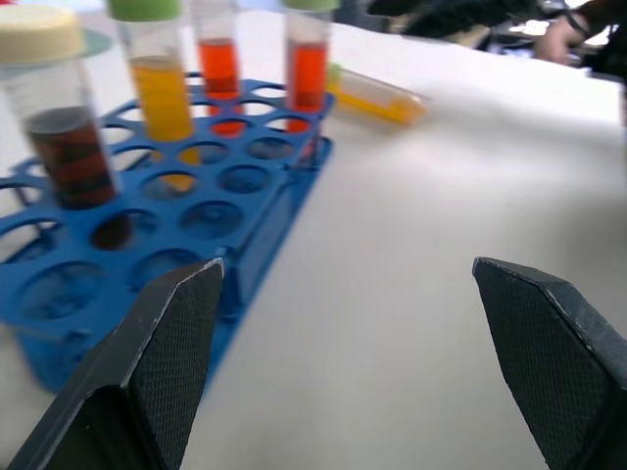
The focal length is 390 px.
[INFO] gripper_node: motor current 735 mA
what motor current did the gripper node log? 735 mA
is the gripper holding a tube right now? No, there's nothing between the gripper fingers.
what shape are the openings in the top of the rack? They're round.
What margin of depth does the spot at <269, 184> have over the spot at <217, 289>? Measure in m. 0.100 meters
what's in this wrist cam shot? A blue rack holding capped tubes of coloured liquid sits on a white table, with another tube lying behind it and two dark gripper fingers in the foreground.
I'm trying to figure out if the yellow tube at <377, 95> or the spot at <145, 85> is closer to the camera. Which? the spot at <145, 85>
